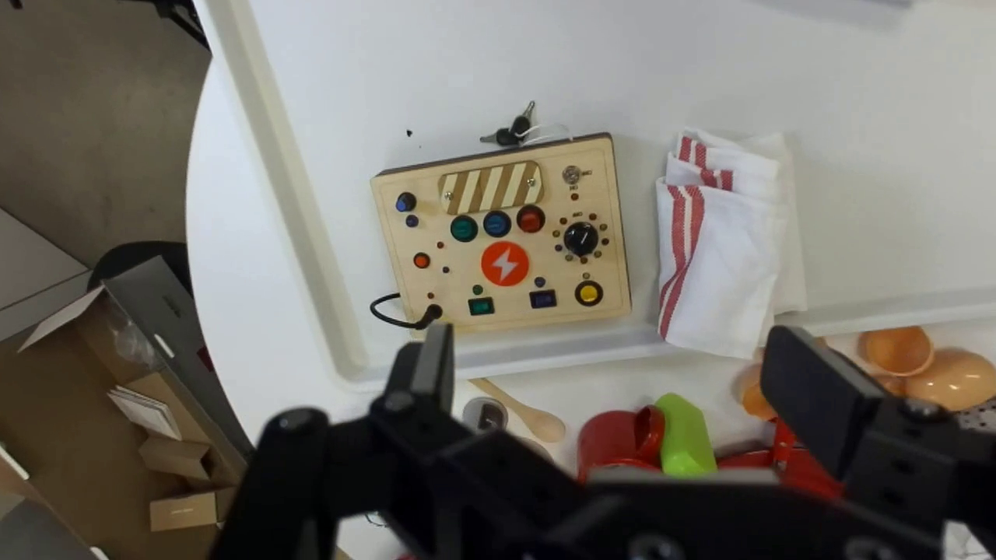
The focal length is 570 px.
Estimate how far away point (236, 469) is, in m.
0.892
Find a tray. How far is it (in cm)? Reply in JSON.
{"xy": [467, 69], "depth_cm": 44.5}
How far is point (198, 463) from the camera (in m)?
0.853
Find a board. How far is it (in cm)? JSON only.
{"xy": [542, 257], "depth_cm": 46.5}
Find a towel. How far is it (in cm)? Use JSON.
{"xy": [720, 261], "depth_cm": 41.0}
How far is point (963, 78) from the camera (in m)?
0.391
